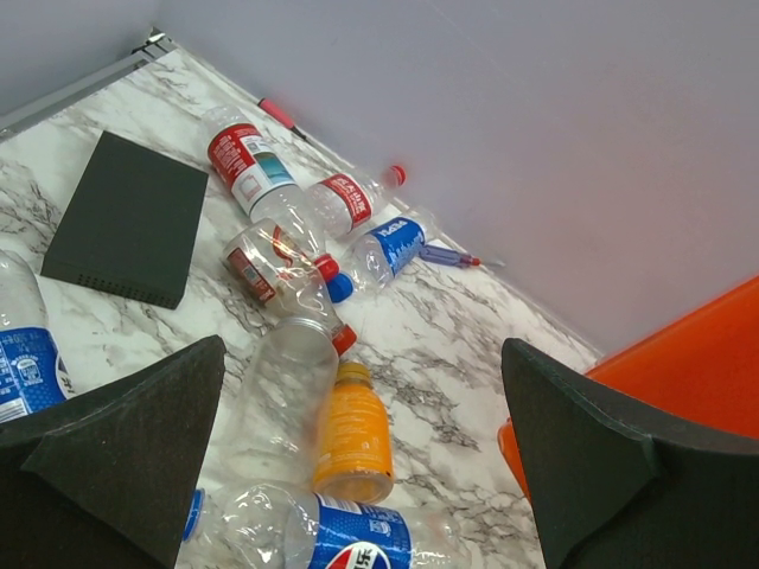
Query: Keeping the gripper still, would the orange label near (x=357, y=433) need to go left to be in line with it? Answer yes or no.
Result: no
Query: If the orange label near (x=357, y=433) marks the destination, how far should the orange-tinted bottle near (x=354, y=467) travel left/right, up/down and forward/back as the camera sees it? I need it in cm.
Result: right 0.2 cm, up 2.0 cm, forward 2.0 cm
